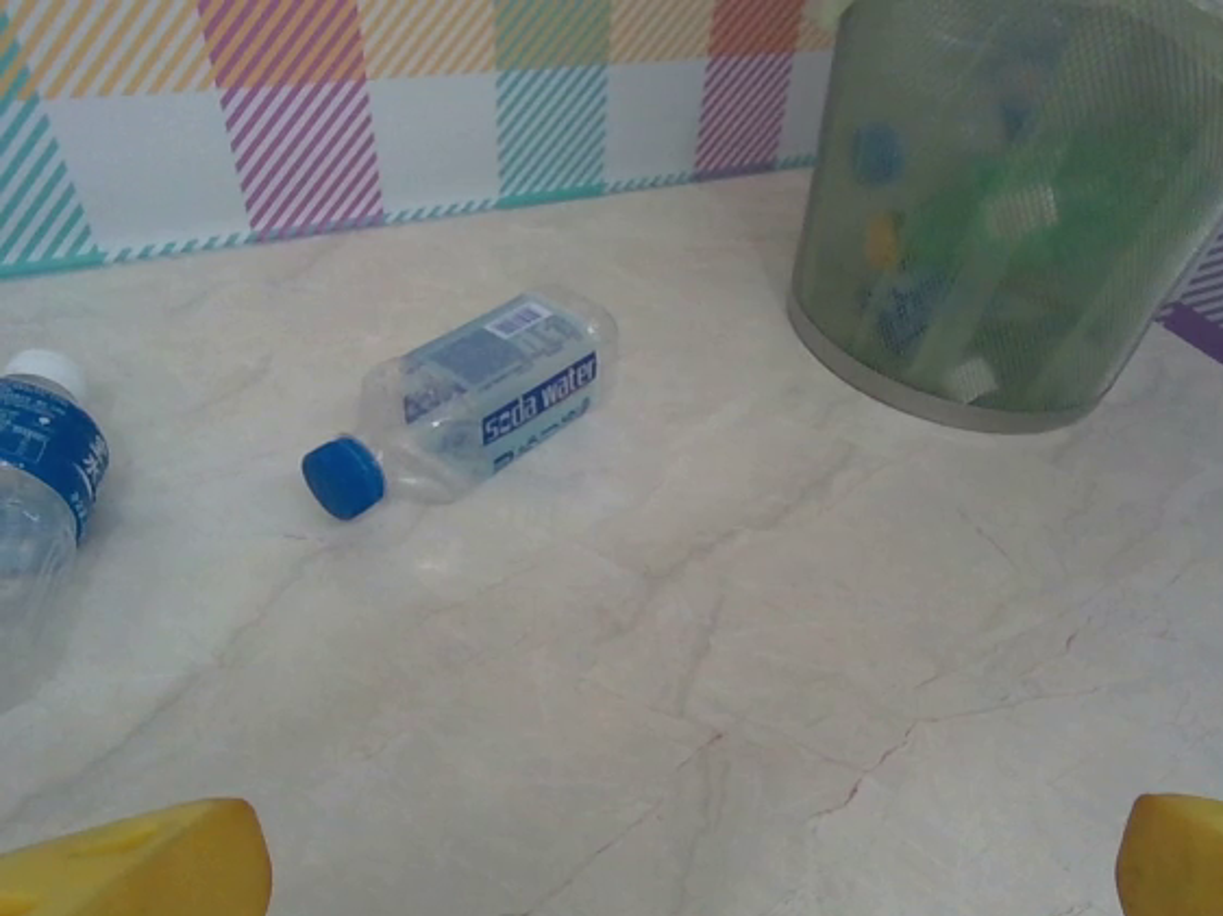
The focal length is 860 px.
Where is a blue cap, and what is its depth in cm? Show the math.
Pixel: (344, 477)
Opposite edges: (324, 443), (365, 511)
Size in the image = √((365 − 324)² + (511 − 443)²) = 79 px
Real size ≈ 3.1 cm
Depth = focal length × real size / size in the image = 860 × 3.1 / 79 = 33.7 cm
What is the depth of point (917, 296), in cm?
44.7
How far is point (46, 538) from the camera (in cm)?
30.3
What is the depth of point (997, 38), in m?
0.355
